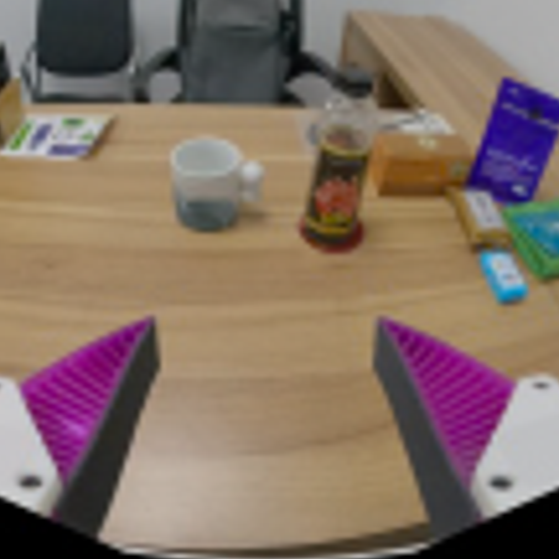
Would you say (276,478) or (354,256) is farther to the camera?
(354,256)

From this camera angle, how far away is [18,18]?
1.476 metres

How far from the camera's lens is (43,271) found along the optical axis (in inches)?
20.14

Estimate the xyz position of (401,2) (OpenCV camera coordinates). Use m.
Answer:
(0.544, -1.161, 1.634)

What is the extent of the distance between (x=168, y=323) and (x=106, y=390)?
0.389m

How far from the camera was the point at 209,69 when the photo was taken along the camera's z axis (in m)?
1.259

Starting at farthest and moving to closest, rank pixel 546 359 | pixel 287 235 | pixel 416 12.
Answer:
1. pixel 416 12
2. pixel 287 235
3. pixel 546 359

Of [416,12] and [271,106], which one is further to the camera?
[416,12]

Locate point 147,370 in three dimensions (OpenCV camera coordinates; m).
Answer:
(-0.041, 0.031, 0.139)

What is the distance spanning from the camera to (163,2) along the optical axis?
60.74 inches

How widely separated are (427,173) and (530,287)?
238mm

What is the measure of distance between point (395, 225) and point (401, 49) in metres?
0.802

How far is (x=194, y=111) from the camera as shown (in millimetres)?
799

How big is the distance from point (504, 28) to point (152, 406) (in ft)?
4.760

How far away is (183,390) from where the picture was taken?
44.2 cm

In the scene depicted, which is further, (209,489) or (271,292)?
(271,292)

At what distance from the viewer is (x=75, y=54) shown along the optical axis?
140.4 cm

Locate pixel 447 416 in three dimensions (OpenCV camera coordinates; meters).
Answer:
(0.040, 0.036, 0.102)

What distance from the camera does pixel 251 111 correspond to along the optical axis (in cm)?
81.9

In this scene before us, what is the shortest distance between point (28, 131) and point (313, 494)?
0.738m

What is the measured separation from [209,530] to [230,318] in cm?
24.2

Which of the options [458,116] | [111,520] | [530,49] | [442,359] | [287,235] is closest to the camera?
[442,359]

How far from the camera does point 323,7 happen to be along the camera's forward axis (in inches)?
64.19
